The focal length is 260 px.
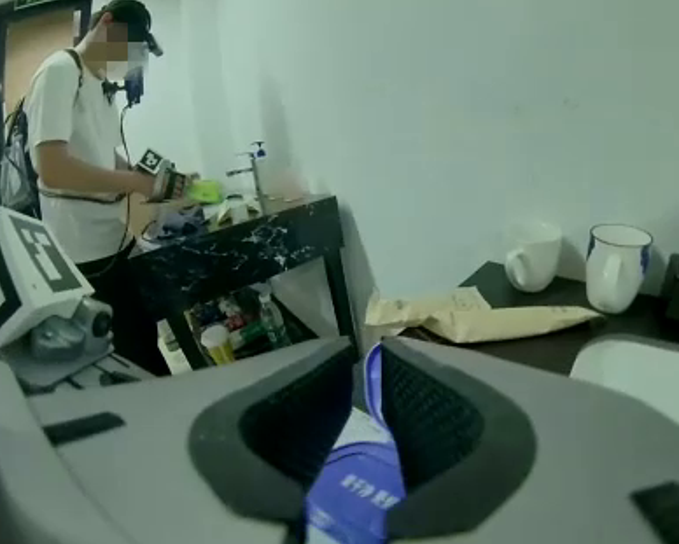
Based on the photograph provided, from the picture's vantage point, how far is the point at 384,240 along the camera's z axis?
622 mm

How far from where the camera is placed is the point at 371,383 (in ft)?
0.70

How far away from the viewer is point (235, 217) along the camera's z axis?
606 millimetres

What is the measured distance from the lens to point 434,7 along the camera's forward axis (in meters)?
0.28

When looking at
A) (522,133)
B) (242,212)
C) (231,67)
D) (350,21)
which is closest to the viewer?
(522,133)

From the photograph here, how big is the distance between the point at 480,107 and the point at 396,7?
265 millimetres

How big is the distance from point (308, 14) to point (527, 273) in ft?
2.63

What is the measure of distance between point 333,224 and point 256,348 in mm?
550

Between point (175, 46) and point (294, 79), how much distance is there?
3.793ft

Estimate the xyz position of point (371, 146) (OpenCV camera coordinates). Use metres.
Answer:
(0.069, -0.274, 0.529)

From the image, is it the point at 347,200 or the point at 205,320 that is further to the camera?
the point at 205,320

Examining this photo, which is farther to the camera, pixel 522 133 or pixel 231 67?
pixel 231 67

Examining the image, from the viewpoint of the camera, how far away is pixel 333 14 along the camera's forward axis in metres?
0.44

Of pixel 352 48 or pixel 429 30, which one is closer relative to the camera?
pixel 429 30

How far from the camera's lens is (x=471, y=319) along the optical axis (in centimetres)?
27.3

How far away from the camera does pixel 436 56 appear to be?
0.32 m

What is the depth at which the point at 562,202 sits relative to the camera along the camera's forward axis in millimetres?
281

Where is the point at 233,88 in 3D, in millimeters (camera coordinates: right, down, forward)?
(-567, -899, 1096)

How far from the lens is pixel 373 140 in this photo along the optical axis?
51.7cm

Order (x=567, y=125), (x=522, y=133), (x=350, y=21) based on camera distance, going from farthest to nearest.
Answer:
(x=350, y=21) → (x=522, y=133) → (x=567, y=125)

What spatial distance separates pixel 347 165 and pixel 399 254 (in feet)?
0.85

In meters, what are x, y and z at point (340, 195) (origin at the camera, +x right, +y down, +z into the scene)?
(0.000, -0.207, 0.693)

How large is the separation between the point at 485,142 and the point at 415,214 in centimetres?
20.7
